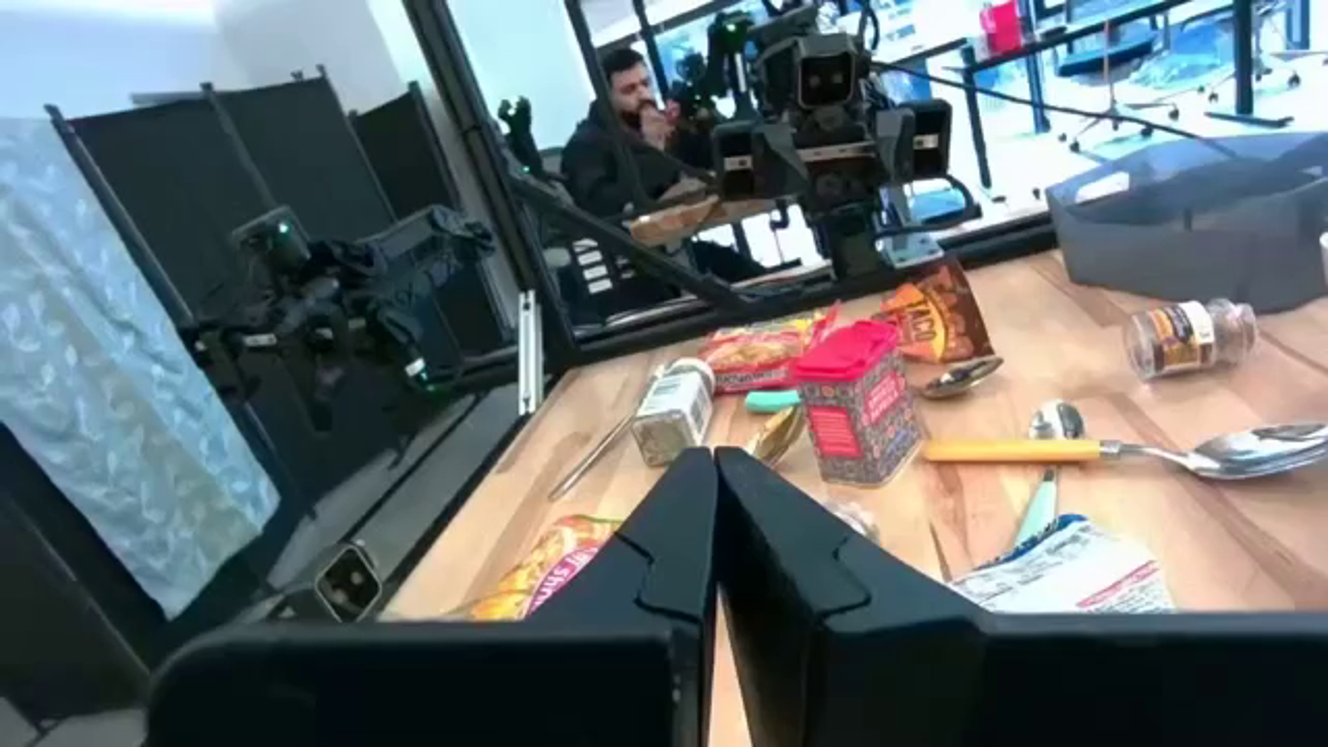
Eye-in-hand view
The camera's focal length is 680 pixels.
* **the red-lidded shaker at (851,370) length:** 9.7cm
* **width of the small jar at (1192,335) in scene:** 3.9cm
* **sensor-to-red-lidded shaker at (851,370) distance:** 38.8cm
